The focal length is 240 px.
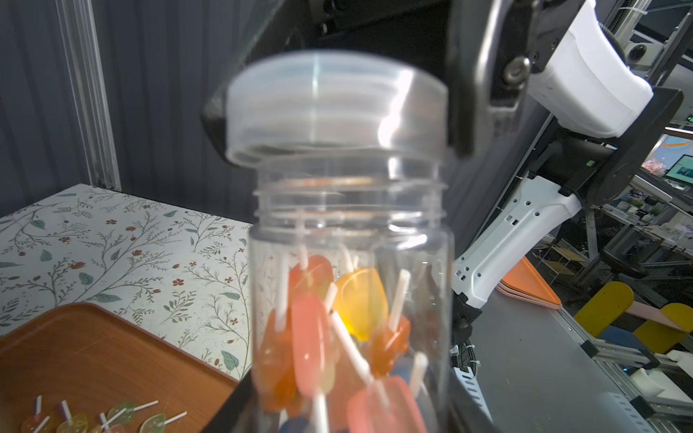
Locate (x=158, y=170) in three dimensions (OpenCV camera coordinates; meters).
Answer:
(-0.473, -0.106, 0.612)

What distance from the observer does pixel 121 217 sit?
1.657ft

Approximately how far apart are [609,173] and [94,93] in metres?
0.897

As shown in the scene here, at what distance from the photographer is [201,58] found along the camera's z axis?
1.646 feet

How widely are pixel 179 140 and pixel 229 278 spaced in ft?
1.142

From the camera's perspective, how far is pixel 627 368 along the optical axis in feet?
1.934

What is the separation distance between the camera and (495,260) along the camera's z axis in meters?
0.349

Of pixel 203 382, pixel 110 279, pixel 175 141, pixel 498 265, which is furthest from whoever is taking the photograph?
pixel 175 141

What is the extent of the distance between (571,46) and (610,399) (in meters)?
0.674

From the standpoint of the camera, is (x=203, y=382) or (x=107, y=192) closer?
(x=203, y=382)

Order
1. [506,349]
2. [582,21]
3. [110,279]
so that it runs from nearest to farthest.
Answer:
1. [582,21]
2. [110,279]
3. [506,349]

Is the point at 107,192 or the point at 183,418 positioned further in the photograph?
the point at 107,192

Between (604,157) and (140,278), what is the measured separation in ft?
2.218

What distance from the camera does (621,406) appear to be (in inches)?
19.39

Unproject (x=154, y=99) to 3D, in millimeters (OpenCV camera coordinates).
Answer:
(-424, -240, 537)

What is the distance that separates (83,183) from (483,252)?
2.723 ft

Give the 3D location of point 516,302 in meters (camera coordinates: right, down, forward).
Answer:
(0.479, 0.229, 0.684)

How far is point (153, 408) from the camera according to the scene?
28.0 cm

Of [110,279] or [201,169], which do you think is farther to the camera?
[201,169]

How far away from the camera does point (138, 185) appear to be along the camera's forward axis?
24.75 inches

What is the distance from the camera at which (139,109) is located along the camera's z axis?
54.6 centimetres

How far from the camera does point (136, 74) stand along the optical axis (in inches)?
20.28

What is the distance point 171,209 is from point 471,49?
681mm
